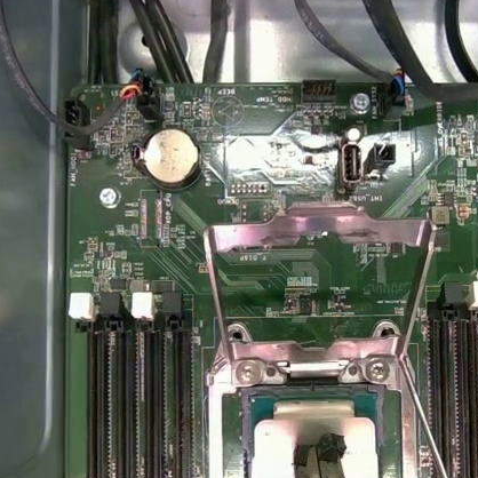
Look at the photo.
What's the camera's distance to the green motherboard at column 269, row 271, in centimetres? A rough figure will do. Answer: 17 cm
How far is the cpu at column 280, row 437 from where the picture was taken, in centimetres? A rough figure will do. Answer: 16 cm
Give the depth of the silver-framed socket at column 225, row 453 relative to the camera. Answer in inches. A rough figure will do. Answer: 6 in
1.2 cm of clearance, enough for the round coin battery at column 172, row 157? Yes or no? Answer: no
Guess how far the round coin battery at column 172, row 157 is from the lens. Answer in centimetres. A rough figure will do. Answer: 17 cm
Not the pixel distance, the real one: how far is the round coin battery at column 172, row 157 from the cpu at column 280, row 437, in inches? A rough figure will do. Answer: 4 in
